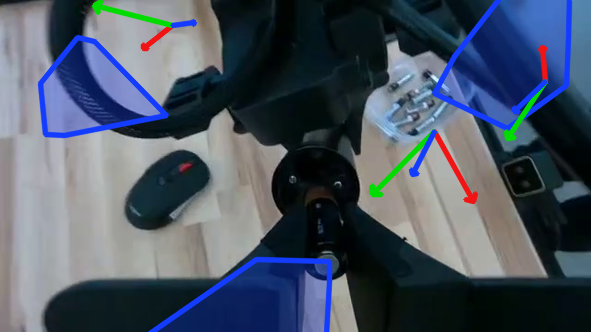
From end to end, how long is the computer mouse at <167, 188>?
10.9 centimeters
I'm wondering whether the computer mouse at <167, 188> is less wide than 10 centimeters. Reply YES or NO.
YES
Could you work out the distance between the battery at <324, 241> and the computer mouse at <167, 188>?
30.5 centimeters
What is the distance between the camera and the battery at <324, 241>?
8.7 centimeters
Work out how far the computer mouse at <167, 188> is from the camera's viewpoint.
34.7 centimeters
